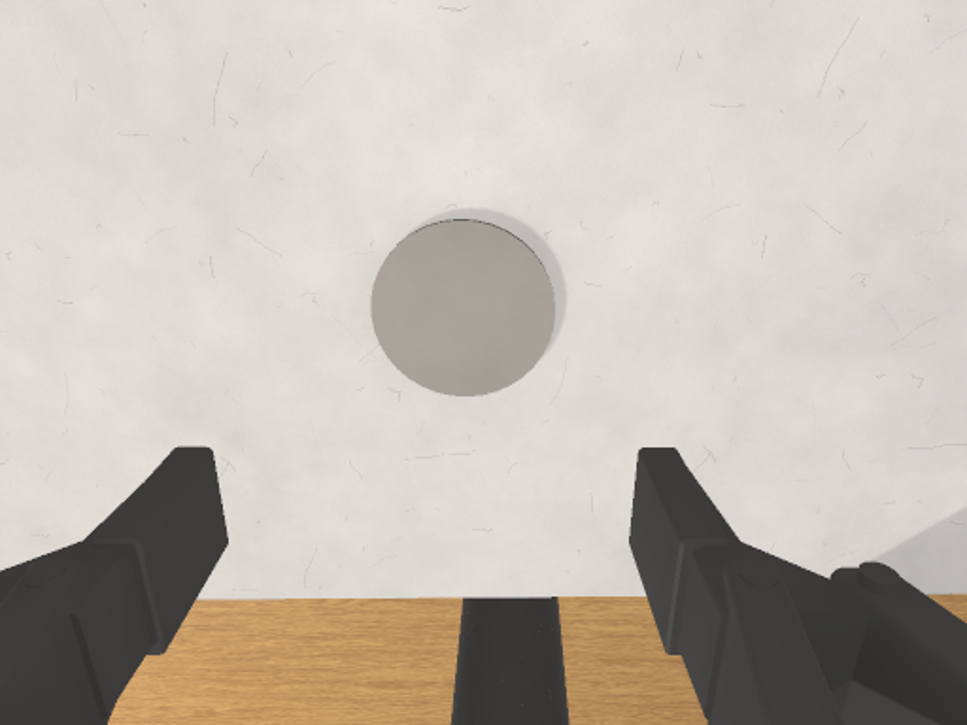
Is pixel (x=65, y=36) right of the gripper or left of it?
Left
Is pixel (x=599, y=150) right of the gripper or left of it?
Right
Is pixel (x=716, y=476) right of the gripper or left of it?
Right
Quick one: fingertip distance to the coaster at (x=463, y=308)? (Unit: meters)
Approx. 0.201 meters
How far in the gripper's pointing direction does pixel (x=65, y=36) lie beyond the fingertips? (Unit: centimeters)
Approx. 20.7 centimeters
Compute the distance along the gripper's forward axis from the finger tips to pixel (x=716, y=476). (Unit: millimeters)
Approx. 200 millimeters
